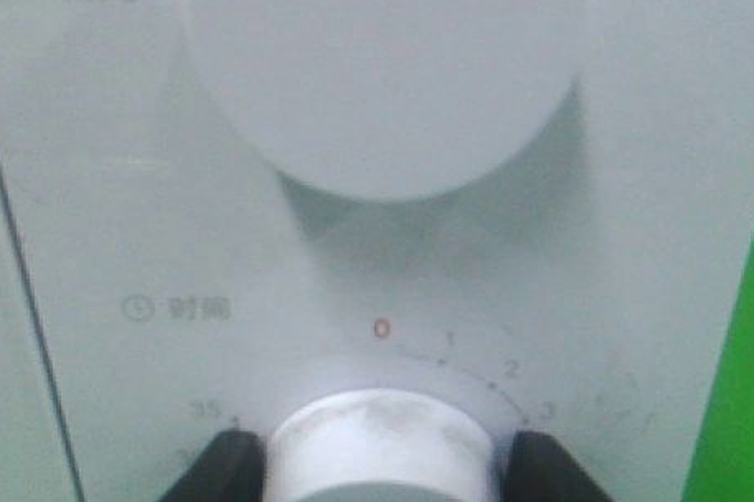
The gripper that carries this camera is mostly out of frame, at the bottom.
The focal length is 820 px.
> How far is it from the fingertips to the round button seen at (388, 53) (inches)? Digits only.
2.7
